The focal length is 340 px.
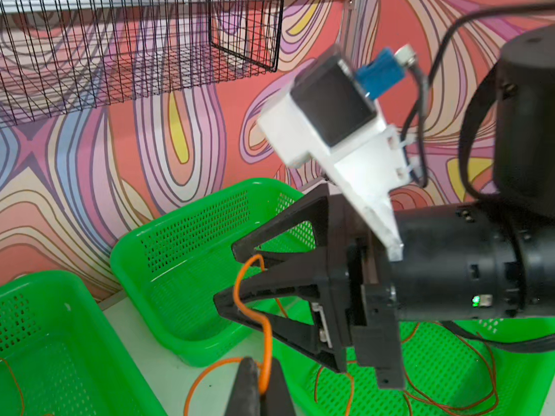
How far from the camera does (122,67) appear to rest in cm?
48.0

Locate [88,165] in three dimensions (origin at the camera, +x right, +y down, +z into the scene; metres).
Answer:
(-0.292, -0.061, 0.500)

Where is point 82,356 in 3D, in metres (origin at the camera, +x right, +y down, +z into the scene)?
(-0.288, 0.204, 0.493)

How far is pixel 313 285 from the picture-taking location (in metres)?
0.171

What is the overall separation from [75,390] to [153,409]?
18.0 centimetres

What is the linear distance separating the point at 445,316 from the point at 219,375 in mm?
403

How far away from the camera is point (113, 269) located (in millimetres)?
512

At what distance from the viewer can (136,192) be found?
1.896ft

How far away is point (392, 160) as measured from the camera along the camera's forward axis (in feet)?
0.540

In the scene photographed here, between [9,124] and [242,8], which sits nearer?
[9,124]

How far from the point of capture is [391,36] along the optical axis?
74.7cm

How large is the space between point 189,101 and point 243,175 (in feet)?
0.729

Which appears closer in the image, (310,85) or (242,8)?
(310,85)

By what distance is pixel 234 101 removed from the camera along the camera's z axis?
0.660 m

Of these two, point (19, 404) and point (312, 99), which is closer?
point (312, 99)

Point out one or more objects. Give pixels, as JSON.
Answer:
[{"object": "orange cable", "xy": [267, 341]}]

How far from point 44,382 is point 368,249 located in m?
0.518

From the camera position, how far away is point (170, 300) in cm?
59.0
